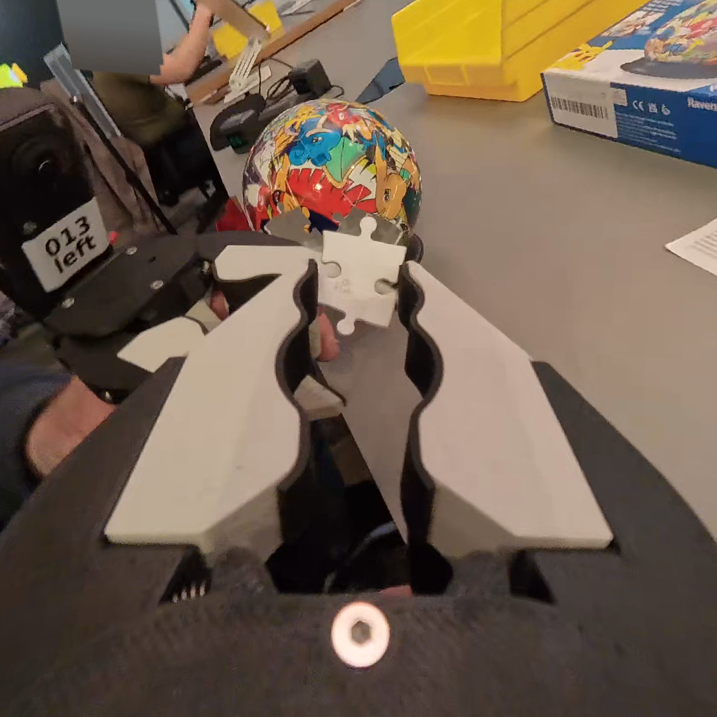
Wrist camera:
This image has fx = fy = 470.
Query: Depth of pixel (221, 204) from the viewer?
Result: Depth: 2.735 meters.
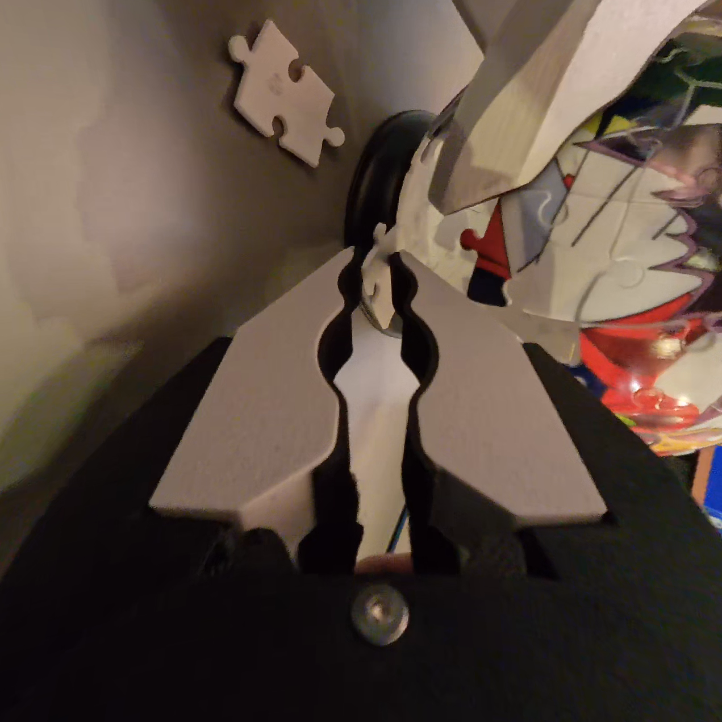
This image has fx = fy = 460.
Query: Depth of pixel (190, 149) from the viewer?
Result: Depth: 0.105 meters.
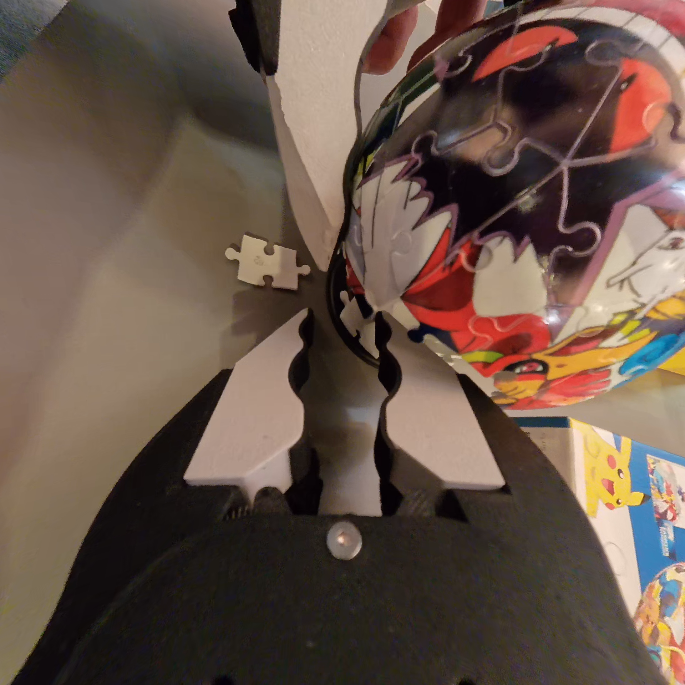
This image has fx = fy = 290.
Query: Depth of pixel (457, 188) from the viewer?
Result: Depth: 0.064 meters.
